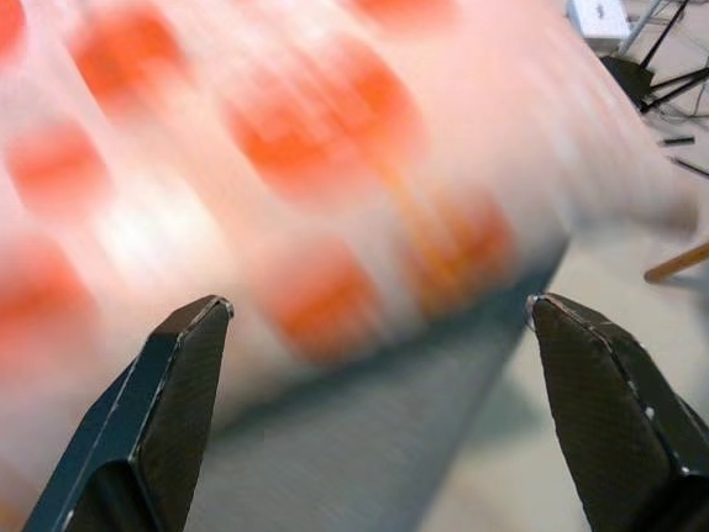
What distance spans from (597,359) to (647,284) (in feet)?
2.98

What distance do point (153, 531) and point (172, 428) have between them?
1.5 cm

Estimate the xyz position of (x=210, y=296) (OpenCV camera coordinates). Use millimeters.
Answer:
(-31, 7, 109)

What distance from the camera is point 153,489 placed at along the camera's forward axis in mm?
72

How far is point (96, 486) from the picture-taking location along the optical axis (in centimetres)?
6.5

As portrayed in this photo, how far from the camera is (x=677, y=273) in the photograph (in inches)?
34.45

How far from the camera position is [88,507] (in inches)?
2.50

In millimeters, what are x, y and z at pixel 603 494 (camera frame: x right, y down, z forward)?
(40, 37, 82)

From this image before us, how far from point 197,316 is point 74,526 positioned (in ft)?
0.13

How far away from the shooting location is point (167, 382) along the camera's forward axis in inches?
3.00

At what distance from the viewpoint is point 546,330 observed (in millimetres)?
107

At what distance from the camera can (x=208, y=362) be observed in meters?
0.10

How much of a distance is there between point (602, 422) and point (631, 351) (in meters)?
0.01

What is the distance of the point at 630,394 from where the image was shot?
0.08 metres

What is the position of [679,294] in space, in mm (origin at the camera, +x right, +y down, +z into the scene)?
(546, 48, 855)

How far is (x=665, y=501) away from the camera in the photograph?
6.9 centimetres
